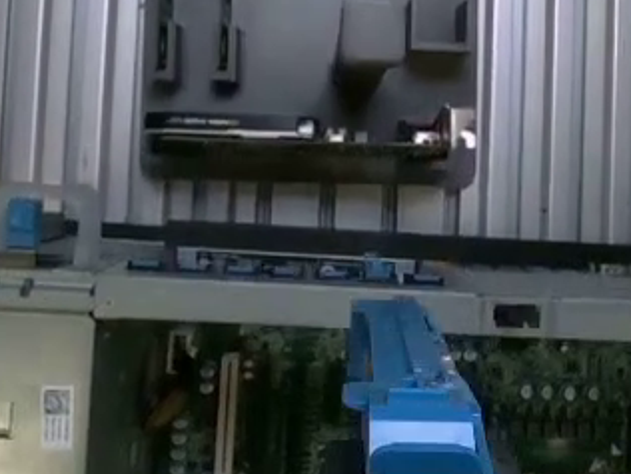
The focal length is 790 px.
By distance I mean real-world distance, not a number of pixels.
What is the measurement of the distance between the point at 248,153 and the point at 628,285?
9.16 inches

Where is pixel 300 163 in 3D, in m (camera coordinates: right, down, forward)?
(-0.009, -0.046, 0.488)

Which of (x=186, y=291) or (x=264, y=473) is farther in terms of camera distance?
(x=264, y=473)

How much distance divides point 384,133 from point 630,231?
0.559 ft

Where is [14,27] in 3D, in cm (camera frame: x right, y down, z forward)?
(-18.6, -13.0, 48.6)

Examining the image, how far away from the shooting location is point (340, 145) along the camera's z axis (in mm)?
414

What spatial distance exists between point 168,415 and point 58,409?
0.088 m

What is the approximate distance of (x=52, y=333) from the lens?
1.076 ft

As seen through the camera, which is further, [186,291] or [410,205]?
[410,205]

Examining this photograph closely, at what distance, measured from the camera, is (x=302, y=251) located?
47.6cm

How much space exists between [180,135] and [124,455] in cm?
16.0

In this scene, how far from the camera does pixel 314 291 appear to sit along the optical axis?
12.78 inches

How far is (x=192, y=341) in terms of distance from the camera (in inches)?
18.21

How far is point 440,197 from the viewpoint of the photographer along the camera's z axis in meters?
0.493

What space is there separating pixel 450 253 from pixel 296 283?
175 millimetres

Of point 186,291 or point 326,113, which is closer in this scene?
point 186,291

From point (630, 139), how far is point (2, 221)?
37.0 cm

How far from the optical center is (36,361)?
329 millimetres

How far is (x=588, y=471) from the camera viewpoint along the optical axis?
0.482 m

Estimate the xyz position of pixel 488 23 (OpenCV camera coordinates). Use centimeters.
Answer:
(11.0, -13.6, 48.7)

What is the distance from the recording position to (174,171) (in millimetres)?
488
